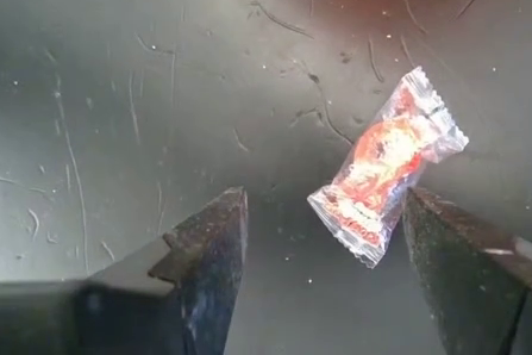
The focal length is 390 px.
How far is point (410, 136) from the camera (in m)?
0.152
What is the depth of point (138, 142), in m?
0.176
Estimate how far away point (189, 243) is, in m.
0.070
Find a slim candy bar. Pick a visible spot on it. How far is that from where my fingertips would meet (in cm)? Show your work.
Where the fingertips would meet: pixel (331, 203), depth ≈ 10.9 cm
Slim candy bar: pixel (412, 136), depth ≈ 15.2 cm
Forward = object depth - fingertip depth = 15.2 - 10.9 = 4.3 cm
Right of the fingertips ≈ 3.6 cm
Down from the fingertips ≈ -1.9 cm
Straight-line distance = √(forward² + right² + down²) = √(4.3² + 3.6² + (-1.9)²) = 5.9 cm
